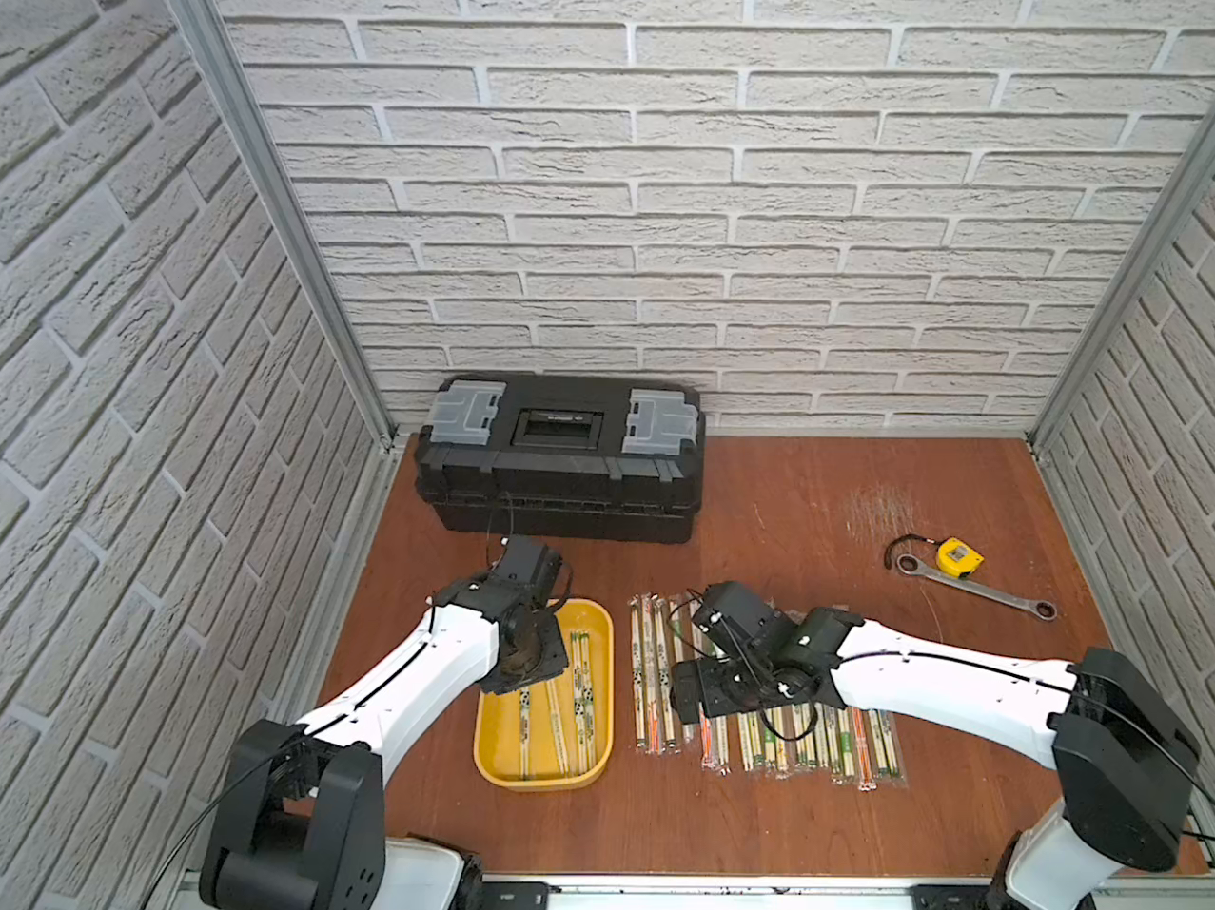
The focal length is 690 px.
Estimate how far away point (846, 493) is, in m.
1.155
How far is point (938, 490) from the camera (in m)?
1.156
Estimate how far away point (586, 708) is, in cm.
90.6
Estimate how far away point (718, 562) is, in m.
1.063
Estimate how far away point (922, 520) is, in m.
1.111
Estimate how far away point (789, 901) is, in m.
0.791
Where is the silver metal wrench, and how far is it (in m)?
(912, 566), 1.053 m
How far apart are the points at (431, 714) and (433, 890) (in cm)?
20.2
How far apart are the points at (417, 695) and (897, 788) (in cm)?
61.3
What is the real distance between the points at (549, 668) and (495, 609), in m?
0.199
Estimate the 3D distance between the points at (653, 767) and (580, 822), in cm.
10.7
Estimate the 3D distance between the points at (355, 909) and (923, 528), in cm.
92.3
